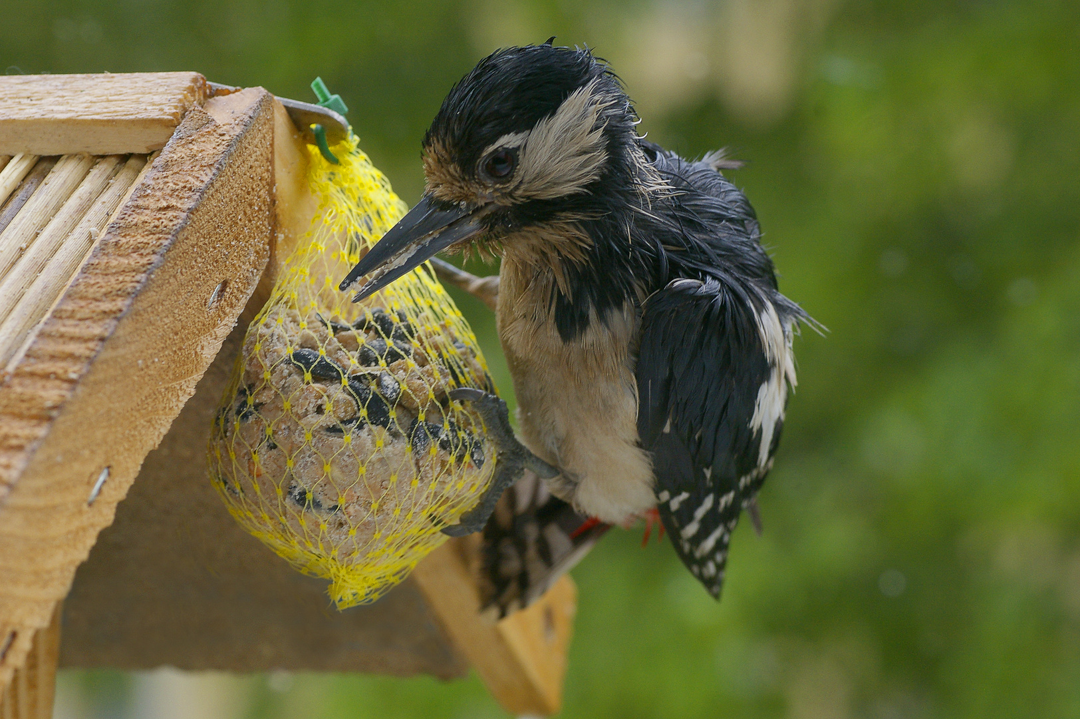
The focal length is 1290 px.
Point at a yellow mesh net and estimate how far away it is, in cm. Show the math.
Position in the image: (352, 403)
Edges: (349, 604), (352, 138)
Span in the image = √((352 − 349)² + (604 − 138)²) = 466 px
Actual span ≈ 11.0 cm
Distance = focal length × actual span / span in the image = 1290 × 11.0 / 466 = 30.5 cm
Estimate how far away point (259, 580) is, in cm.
40.4
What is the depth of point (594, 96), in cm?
32.4
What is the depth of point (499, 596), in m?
0.39
